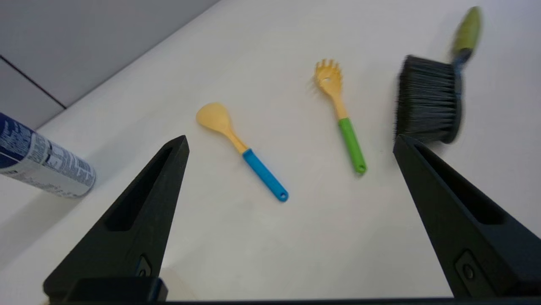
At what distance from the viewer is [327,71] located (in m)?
0.407

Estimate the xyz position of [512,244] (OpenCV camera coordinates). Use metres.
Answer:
(0.059, 0.022, 0.068)

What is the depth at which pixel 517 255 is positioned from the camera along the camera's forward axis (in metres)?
0.065

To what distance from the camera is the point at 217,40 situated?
1.498 feet

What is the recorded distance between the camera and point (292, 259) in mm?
308

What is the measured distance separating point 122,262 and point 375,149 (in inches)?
13.56

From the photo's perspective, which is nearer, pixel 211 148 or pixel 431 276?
pixel 431 276

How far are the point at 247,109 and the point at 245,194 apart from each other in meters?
0.126

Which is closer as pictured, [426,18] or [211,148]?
[211,148]

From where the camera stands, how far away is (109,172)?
0.361 m

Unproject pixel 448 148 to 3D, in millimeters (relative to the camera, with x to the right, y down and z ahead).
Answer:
(232, -11, 362)

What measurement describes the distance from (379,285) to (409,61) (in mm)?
292

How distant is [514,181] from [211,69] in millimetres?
444

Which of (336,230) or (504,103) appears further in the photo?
(504,103)

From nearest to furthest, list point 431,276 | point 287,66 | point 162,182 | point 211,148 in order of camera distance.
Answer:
point 162,182 → point 431,276 → point 211,148 → point 287,66

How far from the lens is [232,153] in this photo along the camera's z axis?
366 millimetres

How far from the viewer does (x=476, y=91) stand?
39.8 centimetres

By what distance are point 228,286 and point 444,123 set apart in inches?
12.82

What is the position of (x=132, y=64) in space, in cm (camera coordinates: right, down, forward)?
(-23.2, -14.9, 44.1)

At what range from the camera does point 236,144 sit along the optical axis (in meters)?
0.362

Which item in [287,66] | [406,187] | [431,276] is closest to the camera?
[431,276]

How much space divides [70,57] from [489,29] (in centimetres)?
64.7

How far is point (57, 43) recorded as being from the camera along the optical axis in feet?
1.157
